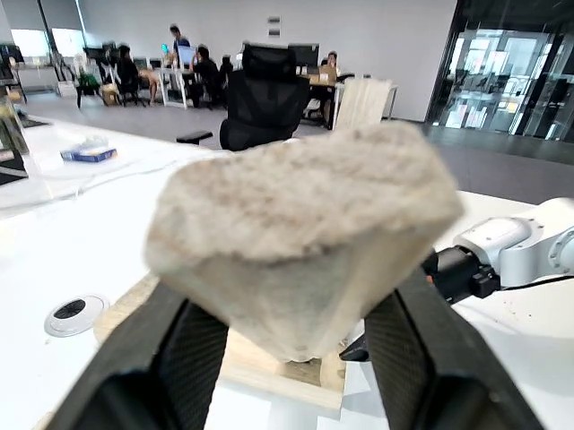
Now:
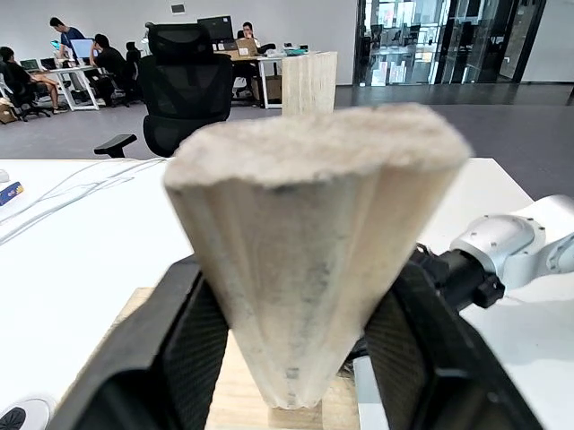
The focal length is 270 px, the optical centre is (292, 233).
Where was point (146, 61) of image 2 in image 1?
[236, 74]
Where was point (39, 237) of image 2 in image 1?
[122, 191]
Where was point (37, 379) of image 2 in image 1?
[97, 285]
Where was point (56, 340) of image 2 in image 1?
[117, 263]
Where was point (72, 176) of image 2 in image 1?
[156, 152]
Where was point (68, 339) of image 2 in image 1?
[126, 264]
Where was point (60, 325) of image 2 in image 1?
[123, 254]
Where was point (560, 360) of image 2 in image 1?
[548, 394]
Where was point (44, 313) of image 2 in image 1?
[113, 243]
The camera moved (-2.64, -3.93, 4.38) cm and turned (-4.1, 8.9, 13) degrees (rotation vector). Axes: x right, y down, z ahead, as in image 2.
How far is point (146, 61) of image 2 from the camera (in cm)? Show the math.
Match in image 1: (236, 74)
Lens distortion: small
With the camera's turn undone = (236, 74) rotated by (4.1, -8.9, -13) degrees = (146, 60)
Shift in y = 60 - 61 = -1 px, too small to triangulate
Estimated depth ~ 126.4 cm
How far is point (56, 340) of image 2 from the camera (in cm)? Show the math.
Match in image 1: (117, 263)
Lens distortion: small
With the camera's turn undone = (117, 263) rotated by (4.1, -8.9, -13) degrees = (64, 294)
Shift in y = 294 - 340 = -46 px
Pixels from centre = 294 - 233 = 61 px
Depth = (focal length * move down - pixels from centre * move ahead) / shift = (270 * (-3.93) - 61 * 4.38) / (-46) = (-1061.1 - 267.18) / (-46) = -1328.28 / (-46) = 28.9 cm
